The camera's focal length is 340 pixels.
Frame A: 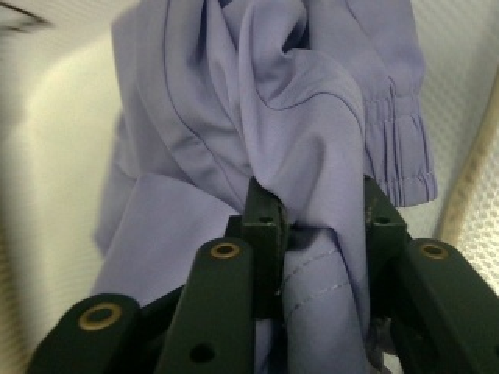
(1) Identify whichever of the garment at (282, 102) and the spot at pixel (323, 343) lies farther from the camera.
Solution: The garment at (282, 102) sits farther back.
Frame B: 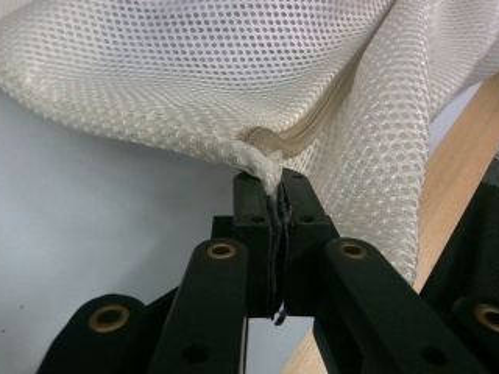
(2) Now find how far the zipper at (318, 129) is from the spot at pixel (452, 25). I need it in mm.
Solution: It's about 146 mm.
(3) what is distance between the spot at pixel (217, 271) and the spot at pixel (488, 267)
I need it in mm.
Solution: My estimate is 241 mm.
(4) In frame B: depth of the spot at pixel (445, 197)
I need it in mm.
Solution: 251 mm or so.
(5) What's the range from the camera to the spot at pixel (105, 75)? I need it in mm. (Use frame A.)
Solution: The camera is 276 mm from the spot at pixel (105, 75).
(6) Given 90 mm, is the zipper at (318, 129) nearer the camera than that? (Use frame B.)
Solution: no
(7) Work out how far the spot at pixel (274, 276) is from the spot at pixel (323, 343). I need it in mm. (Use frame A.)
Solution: Estimated: 17 mm.
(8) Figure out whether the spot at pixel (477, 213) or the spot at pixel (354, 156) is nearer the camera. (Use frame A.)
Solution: Should be the spot at pixel (354, 156).
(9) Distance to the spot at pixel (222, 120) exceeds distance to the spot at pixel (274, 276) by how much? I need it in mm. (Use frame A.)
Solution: 36 mm, approximately.
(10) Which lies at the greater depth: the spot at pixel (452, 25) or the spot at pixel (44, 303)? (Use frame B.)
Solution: It's the spot at pixel (452, 25).
